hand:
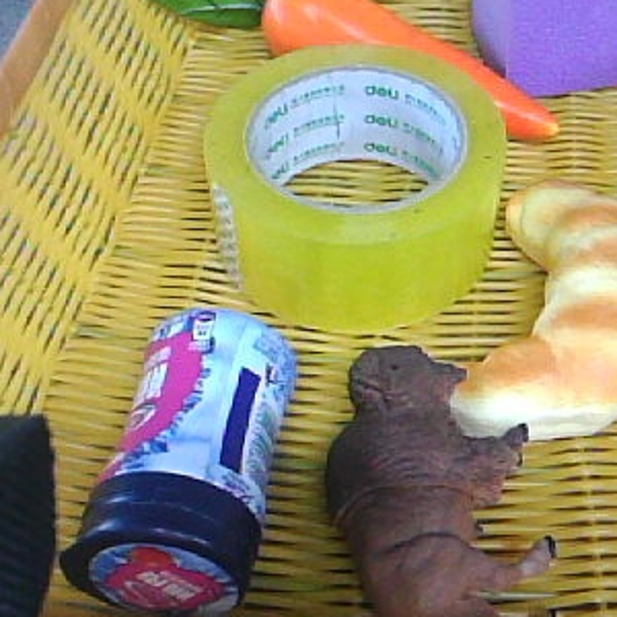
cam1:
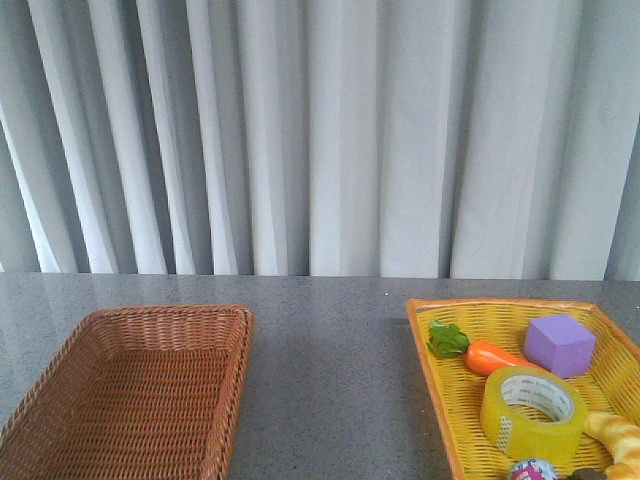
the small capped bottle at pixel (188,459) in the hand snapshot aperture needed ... 0.042 m
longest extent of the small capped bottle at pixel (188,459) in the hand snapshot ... 0.087 m
